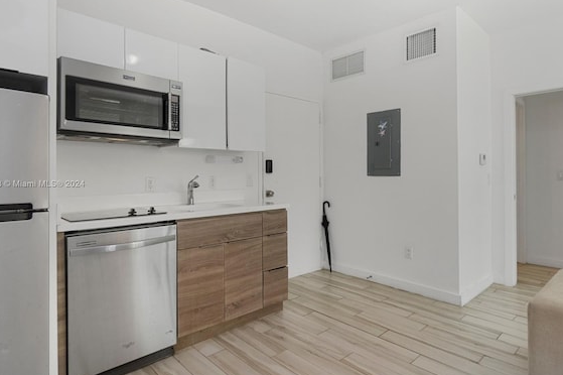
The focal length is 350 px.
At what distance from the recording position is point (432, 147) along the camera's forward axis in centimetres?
338

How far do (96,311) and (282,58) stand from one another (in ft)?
10.1

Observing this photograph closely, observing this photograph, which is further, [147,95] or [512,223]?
[512,223]

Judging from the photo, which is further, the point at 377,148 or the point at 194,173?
the point at 377,148

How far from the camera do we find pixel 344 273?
4.17m

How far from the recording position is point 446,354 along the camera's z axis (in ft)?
7.70

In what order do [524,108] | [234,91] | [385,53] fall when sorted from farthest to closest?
[524,108]
[385,53]
[234,91]

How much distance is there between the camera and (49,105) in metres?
1.73

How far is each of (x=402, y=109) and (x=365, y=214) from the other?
47.1 inches

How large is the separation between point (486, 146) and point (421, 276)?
159cm

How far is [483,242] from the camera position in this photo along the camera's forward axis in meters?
3.72

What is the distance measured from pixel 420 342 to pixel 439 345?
12 centimetres

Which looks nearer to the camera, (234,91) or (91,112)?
(91,112)

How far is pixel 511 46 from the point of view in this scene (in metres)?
3.67

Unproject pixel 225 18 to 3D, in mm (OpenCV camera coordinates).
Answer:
(-544, -1627, 3341)

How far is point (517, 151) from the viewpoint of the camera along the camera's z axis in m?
4.54

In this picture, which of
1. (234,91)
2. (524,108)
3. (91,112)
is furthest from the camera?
(524,108)

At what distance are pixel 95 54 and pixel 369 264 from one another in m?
3.26

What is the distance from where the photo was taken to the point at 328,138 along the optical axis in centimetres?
430

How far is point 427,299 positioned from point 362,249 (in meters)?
0.87

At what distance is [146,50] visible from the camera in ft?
8.02

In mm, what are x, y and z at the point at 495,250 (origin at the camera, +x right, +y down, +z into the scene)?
(2336, 688, 3849)

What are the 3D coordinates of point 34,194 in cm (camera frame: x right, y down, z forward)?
(-120, 3, 168)
